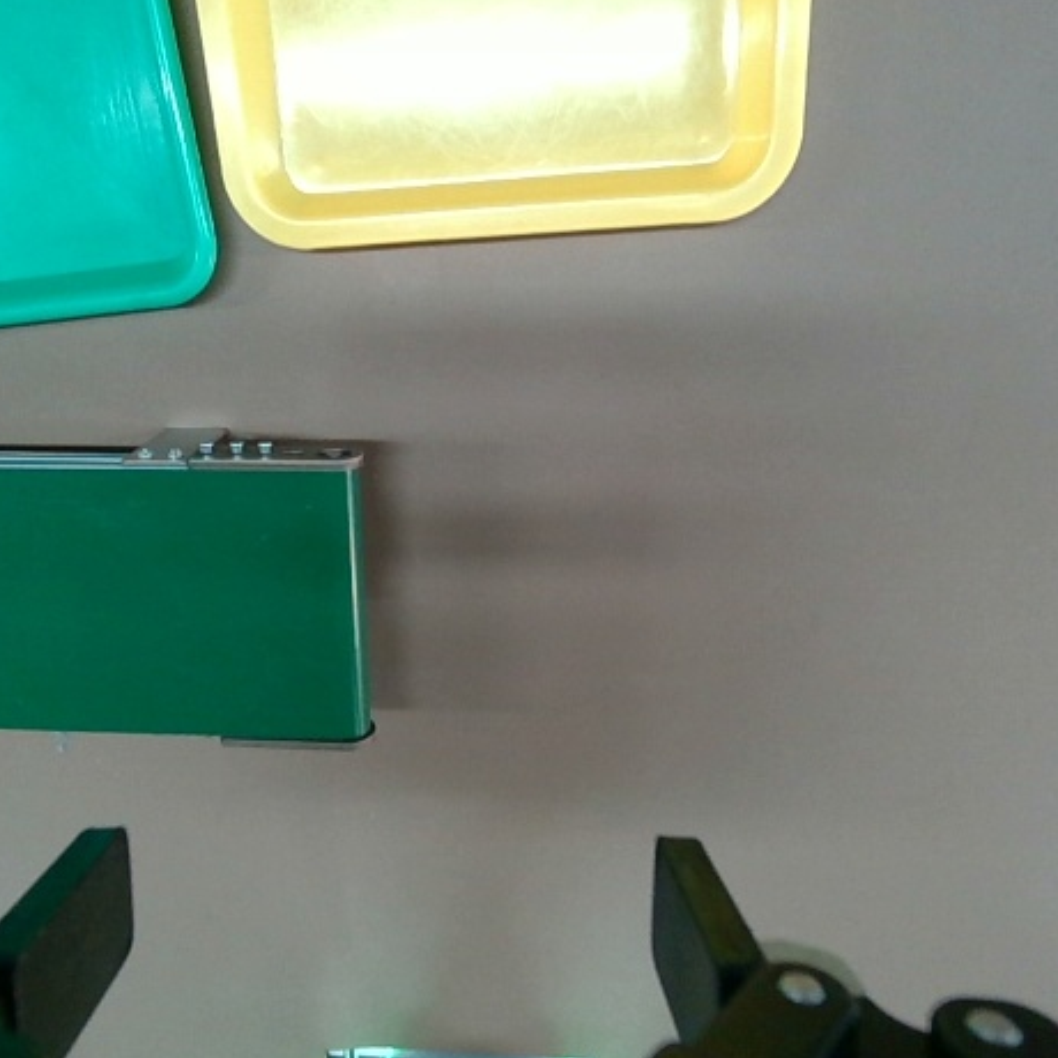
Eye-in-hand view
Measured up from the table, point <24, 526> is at 7.1 cm.
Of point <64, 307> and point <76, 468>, point <76, 468> is higher.
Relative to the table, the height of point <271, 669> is 6.9 cm.
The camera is 46.7 cm above the table.
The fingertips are 33.7 cm off the table.
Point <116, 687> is 7.2 cm above the table.
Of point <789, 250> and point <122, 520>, point <122, 520> is higher.
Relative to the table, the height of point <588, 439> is 0.0 cm.
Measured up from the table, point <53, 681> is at 7.2 cm.
